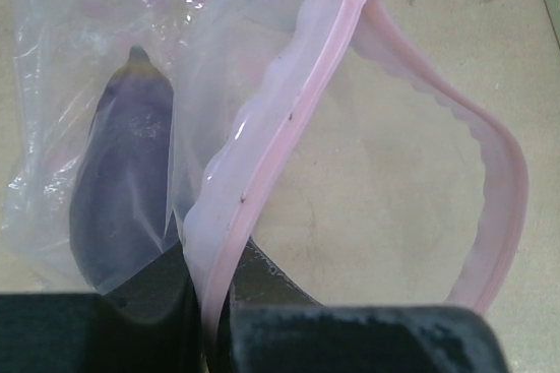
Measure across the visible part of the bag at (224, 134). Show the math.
Physical span: about 37.5 cm
Opposite edges: (23, 132), (513, 138)
Span in pixels = sqrt((513 - 23)^2 + (138 - 132)^2) = 490 px
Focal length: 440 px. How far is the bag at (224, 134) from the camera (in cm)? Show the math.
Distance from the camera = focal length * physical span / span in pixels = 440 * 37.5 / 490 = 33.7 cm
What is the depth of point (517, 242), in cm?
29.8
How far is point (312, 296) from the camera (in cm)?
31.3
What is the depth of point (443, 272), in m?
0.30
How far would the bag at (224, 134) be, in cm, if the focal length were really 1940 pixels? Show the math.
Distance from the camera = focal length * physical span / span in pixels = 1940 * 37.5 / 490 = 148.5 cm
